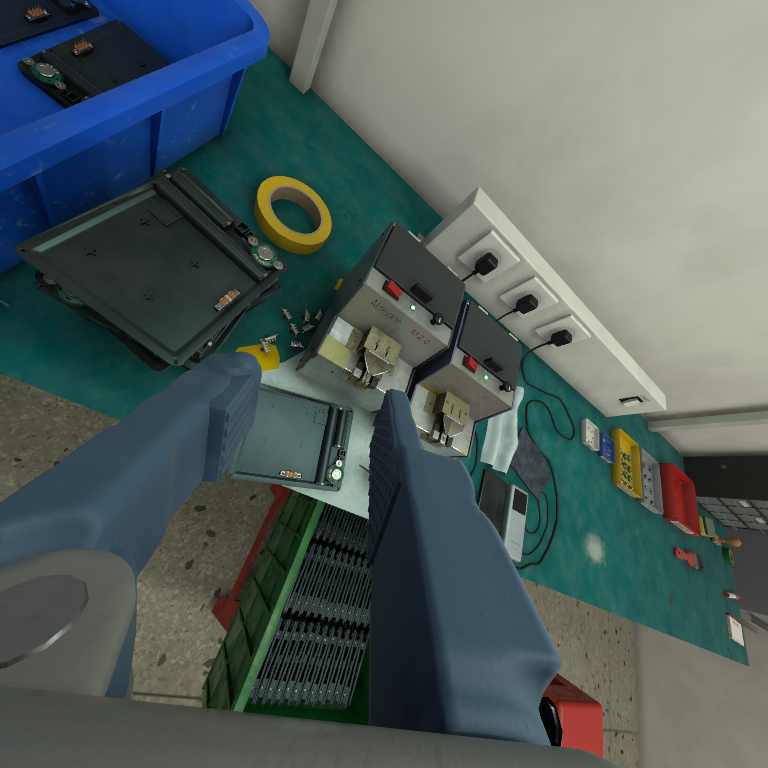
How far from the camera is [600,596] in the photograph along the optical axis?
2.284ft

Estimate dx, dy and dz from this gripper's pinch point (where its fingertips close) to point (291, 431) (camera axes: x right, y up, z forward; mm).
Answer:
(-119, -47, 251)

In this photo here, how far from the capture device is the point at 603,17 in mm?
396

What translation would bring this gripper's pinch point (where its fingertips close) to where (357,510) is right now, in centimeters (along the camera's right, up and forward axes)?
(-3.4, -16.4, 27.9)

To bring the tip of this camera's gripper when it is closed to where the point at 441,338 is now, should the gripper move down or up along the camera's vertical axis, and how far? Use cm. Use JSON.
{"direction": "up", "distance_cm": 7.3}

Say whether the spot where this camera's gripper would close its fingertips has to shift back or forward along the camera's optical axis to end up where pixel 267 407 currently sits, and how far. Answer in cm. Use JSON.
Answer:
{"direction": "forward", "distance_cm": 24.2}

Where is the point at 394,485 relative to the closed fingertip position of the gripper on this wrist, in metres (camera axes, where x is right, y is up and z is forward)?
(0.006, -0.011, -0.066)

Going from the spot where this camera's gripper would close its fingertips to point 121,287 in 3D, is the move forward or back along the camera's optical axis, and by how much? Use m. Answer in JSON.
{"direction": "forward", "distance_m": 0.082}

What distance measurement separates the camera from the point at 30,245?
201 millimetres

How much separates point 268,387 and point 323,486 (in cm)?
15.1

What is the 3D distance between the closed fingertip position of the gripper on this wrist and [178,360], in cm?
18.7

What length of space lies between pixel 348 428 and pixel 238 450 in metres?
0.148

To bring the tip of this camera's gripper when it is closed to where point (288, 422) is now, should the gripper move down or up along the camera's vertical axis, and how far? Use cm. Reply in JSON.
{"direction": "down", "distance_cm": 3.5}

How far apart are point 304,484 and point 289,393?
0.122 meters

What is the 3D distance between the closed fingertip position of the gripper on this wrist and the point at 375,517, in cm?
5.8

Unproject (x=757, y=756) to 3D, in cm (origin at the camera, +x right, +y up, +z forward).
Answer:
(194.3, -193.7, 154.6)

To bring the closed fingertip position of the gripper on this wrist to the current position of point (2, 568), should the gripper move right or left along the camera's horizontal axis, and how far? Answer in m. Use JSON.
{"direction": "left", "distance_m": 0.046}

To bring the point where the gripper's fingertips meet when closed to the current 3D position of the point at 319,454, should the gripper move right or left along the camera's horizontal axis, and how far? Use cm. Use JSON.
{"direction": "left", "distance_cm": 8.5}

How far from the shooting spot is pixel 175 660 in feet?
2.717

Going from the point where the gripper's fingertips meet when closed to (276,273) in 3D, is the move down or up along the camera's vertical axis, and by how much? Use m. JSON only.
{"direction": "up", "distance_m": 0.126}
